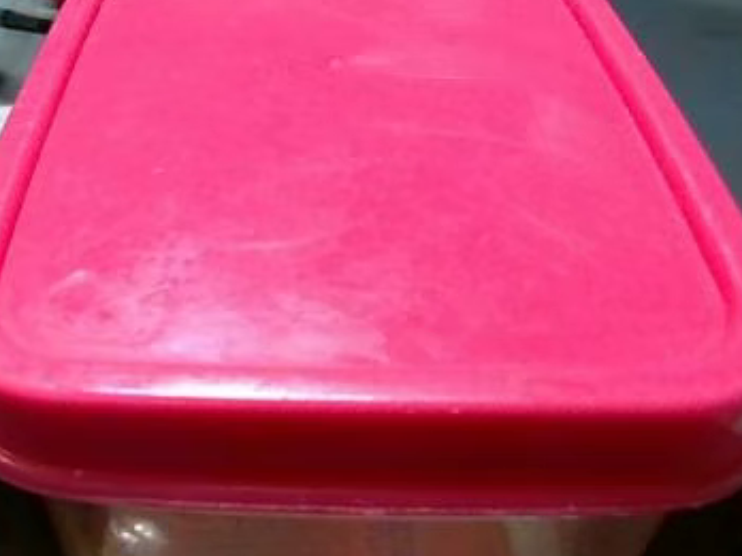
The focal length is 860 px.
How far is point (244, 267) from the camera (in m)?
0.064
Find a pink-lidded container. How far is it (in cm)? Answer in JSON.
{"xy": [361, 301], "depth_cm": 6.2}
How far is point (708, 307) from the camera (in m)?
0.060
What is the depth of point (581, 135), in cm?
7.4
